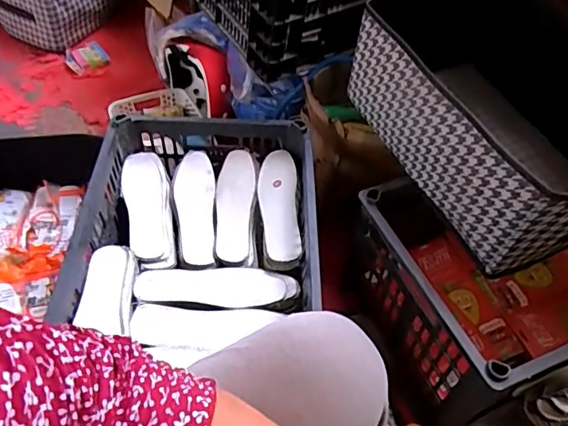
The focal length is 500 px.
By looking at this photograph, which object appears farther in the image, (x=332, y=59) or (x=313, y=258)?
(x=332, y=59)

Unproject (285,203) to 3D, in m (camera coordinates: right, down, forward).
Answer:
(0.003, -0.015, 0.838)

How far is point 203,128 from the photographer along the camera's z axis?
2.864 ft

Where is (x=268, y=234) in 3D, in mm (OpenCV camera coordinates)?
(-25, 36, 814)

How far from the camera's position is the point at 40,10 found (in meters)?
1.459

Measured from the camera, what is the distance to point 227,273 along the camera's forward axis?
773mm

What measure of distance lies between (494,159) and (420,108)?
137 millimetres

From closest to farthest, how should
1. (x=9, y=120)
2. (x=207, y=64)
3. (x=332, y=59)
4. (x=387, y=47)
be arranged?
(x=387, y=47), (x=332, y=59), (x=207, y=64), (x=9, y=120)

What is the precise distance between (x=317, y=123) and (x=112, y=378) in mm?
724

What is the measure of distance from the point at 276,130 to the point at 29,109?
0.804 m

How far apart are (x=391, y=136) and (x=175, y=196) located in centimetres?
37.1

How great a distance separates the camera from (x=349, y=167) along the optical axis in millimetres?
919

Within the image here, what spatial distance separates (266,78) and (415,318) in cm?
50.3

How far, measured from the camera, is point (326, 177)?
0.955 metres

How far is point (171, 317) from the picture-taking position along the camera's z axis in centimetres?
73.2

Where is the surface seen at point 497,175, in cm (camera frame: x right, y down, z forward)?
(26.0, -4.5, 61.5)

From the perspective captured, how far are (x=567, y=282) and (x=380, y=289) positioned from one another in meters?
0.361

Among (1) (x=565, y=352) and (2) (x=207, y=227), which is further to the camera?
(2) (x=207, y=227)

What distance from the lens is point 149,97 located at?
1.219 meters

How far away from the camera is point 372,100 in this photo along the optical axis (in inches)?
32.25

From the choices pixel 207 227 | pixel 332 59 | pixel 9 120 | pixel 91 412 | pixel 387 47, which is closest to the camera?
pixel 91 412

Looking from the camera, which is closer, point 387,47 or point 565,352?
point 565,352

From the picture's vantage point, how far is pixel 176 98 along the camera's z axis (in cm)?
123.2
